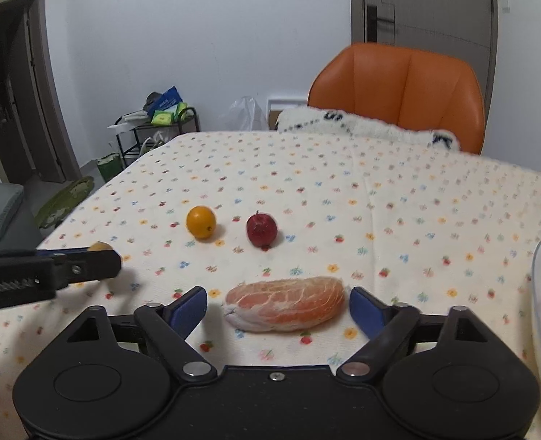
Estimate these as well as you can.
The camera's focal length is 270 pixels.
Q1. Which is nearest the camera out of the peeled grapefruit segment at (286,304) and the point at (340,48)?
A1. The peeled grapefruit segment at (286,304)

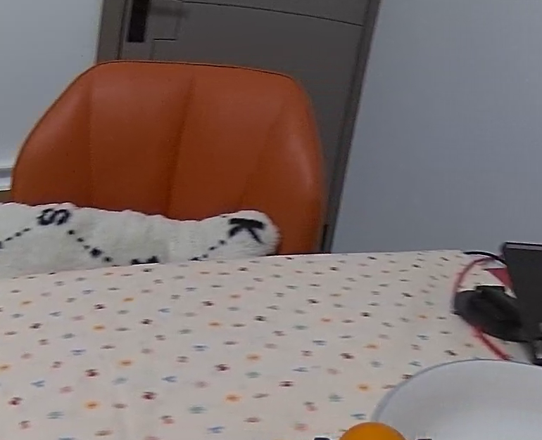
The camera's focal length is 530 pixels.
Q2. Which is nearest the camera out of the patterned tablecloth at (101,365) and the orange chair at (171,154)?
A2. The patterned tablecloth

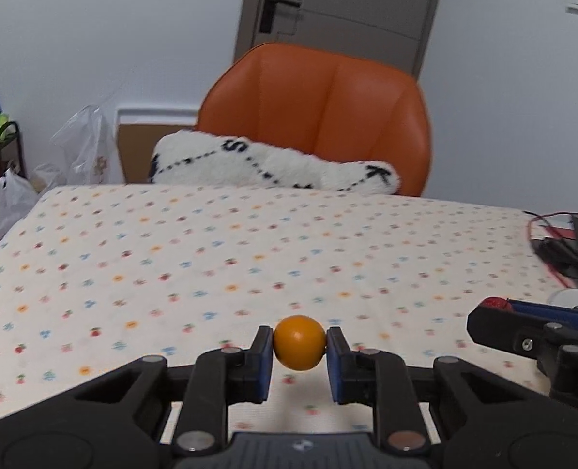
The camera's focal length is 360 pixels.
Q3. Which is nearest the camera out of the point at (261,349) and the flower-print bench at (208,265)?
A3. The point at (261,349)

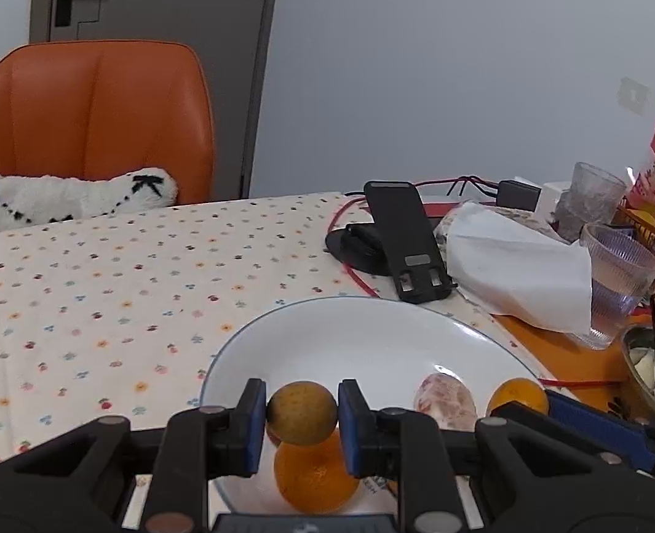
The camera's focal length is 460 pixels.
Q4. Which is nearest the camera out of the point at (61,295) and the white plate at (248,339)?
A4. The white plate at (248,339)

